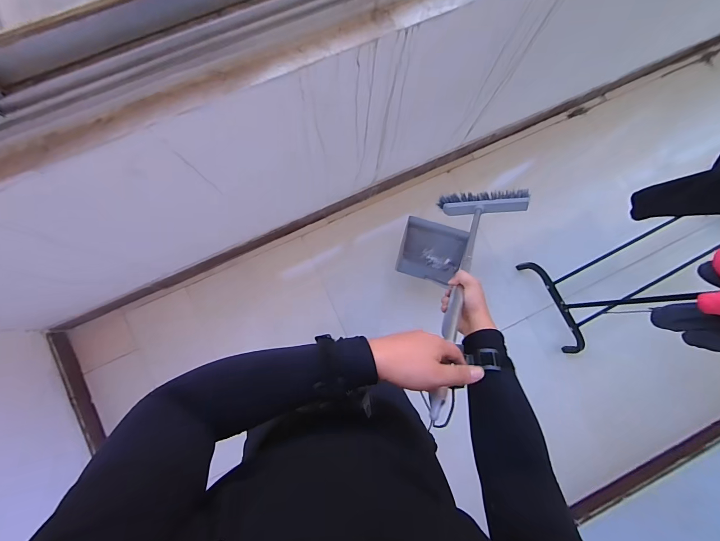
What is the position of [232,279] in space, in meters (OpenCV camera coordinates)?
(-0.592, 0.040, 1.562)

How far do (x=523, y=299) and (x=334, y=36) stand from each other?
4.602ft

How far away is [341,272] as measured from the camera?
5.669 ft

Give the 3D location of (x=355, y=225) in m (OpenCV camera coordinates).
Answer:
(-0.024, -0.220, 1.662)

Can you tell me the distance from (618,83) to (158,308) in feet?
8.14

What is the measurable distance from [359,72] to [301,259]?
3.294ft

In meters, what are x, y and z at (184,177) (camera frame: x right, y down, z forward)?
(-0.643, -0.340, 1.233)

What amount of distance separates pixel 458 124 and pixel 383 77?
0.60 metres

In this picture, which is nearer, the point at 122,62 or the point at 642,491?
the point at 122,62

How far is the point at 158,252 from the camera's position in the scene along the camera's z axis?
137.0 centimetres

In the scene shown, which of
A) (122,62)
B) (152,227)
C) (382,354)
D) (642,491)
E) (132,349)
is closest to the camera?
(382,354)

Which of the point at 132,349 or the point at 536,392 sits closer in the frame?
the point at 132,349

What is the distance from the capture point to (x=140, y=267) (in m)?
1.37

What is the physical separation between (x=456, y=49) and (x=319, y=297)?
3.966 ft

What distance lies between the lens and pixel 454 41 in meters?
0.82

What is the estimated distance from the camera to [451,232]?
4.240ft

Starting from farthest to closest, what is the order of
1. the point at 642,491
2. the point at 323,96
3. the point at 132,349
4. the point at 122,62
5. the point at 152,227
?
the point at 642,491
the point at 132,349
the point at 152,227
the point at 323,96
the point at 122,62

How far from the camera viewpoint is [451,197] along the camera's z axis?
101.9 centimetres

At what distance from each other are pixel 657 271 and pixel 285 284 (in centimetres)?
184.6

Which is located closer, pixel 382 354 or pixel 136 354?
pixel 382 354

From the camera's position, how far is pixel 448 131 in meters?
1.31

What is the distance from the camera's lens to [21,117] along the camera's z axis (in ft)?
1.88

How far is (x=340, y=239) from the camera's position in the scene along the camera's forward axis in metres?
1.67
